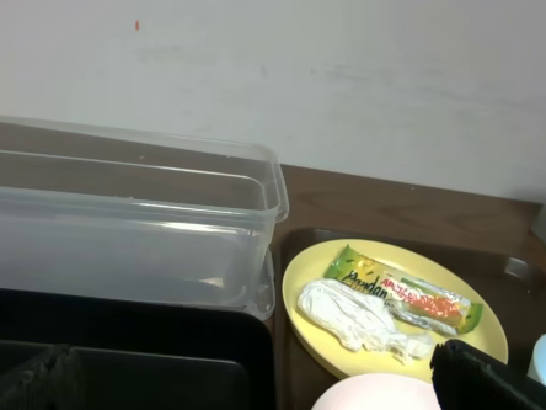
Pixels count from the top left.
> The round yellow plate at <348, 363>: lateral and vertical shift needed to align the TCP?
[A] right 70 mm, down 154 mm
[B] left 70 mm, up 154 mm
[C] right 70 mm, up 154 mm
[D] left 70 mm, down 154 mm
[A]
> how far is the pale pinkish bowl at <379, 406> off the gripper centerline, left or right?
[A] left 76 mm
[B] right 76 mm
[B]
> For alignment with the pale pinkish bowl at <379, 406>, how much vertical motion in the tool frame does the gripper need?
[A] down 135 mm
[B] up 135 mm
[A]
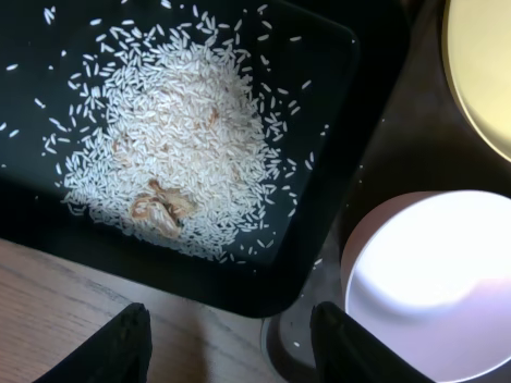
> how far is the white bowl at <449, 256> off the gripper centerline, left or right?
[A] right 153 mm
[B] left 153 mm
[A]
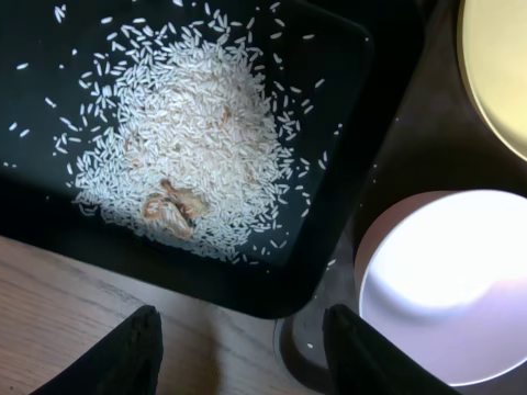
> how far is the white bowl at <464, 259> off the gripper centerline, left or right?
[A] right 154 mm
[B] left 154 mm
[A]
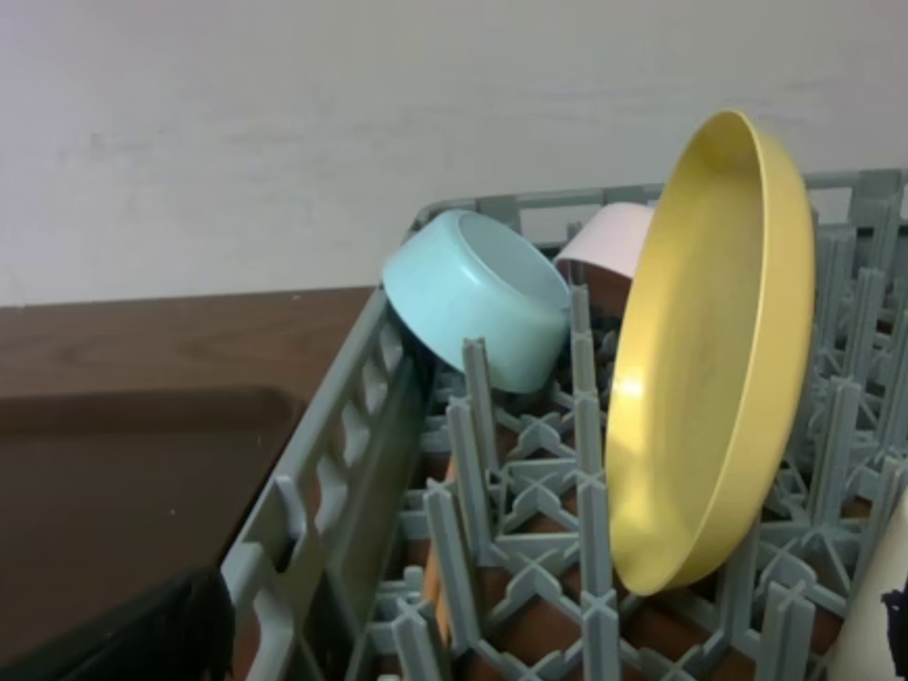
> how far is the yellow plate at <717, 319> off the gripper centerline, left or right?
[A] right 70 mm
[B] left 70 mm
[A]
